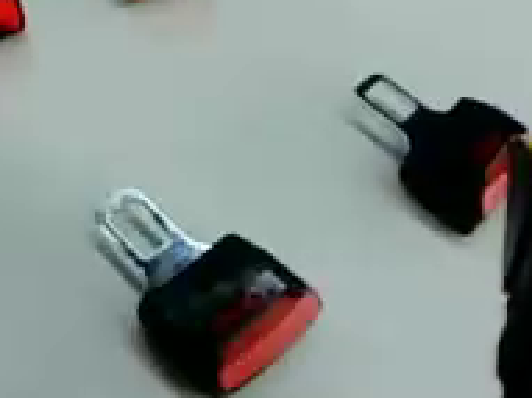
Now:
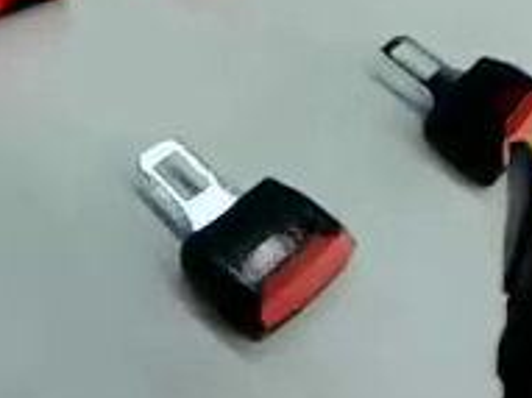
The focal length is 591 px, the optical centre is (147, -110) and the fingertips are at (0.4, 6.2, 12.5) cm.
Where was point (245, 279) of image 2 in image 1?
[205, 340]
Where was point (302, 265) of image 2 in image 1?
[265, 327]
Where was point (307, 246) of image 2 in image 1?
[271, 306]
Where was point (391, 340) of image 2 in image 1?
out of view
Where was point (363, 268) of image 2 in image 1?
[329, 328]
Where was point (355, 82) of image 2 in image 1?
[327, 124]
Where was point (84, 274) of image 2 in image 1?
[40, 329]
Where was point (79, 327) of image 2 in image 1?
[34, 384]
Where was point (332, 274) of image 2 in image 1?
[296, 335]
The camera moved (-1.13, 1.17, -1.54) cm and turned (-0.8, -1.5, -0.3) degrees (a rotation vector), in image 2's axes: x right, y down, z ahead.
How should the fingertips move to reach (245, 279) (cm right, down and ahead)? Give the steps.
Match in image 1: (205, 340)
Lens distortion: too large to triangulate
Depth by eye ≈ 16.3 cm
Right of the camera ≈ 3.2 cm
Down from the camera ≈ 12.9 cm
Offset = (right, down, depth) - fingertips = (3.2, 12.9, 16.3) - (0.4, 6.2, 12.5) = (2.8, 6.7, 3.8) cm
Would closing now pinch that exact spot? no
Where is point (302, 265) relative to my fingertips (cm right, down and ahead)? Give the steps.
Match in image 1: (265, 327)
Lens distortion: too large to triangulate
Depth by eye ≈ 16.6 cm
Right of the camera ≈ 5.3 cm
Down from the camera ≈ 12.7 cm
Offset = (right, down, depth) - fingertips = (5.3, 12.7, 16.6) - (0.4, 6.2, 12.5) = (4.9, 6.5, 4.1) cm
Would closing now pinch that exact spot? no
